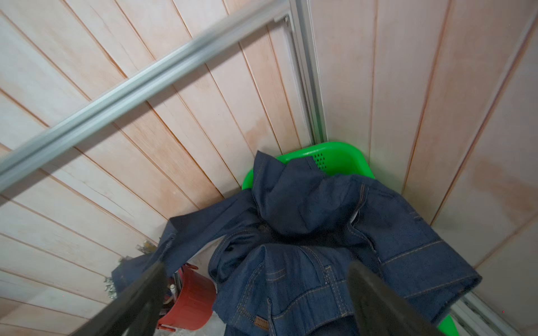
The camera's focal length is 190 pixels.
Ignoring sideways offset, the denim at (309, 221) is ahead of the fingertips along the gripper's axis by 8.9 in.
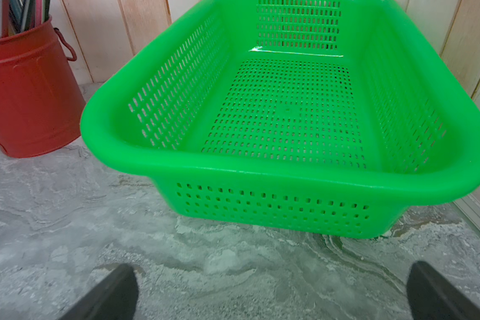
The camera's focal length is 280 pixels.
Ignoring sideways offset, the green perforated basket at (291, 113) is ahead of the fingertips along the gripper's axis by 9.9 in.
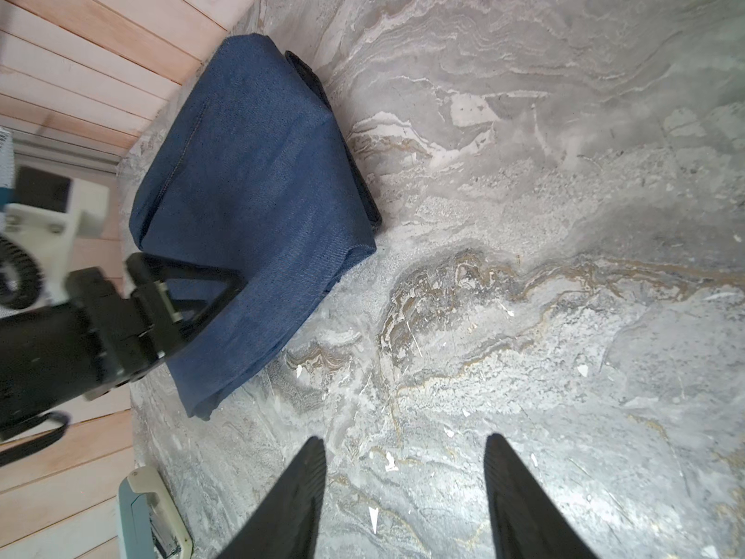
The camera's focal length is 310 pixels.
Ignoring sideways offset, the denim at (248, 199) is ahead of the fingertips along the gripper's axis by 8.5 in.
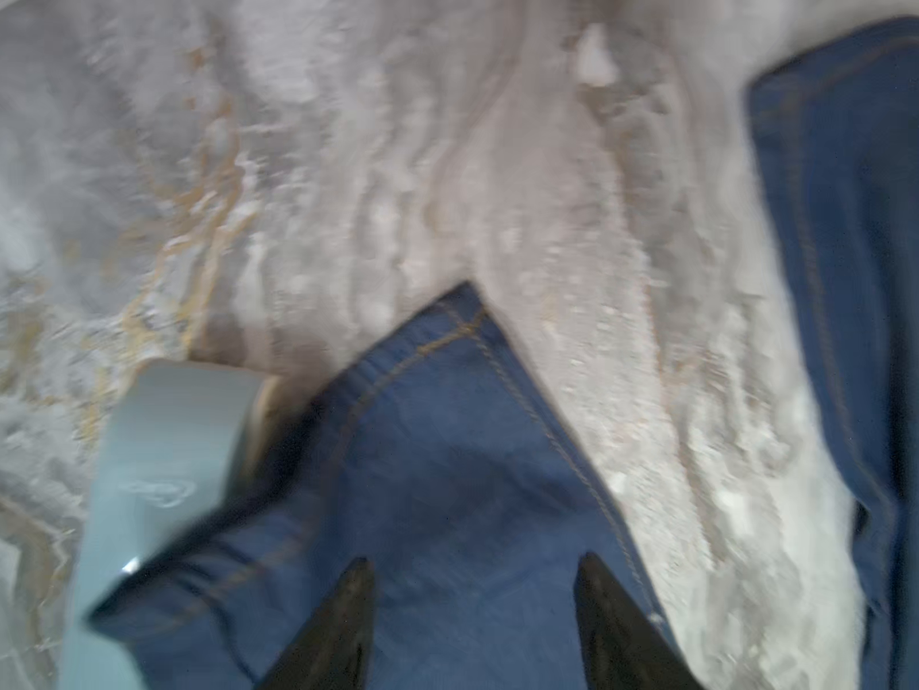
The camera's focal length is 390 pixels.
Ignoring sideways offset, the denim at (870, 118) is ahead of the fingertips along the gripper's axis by 5.6 in.
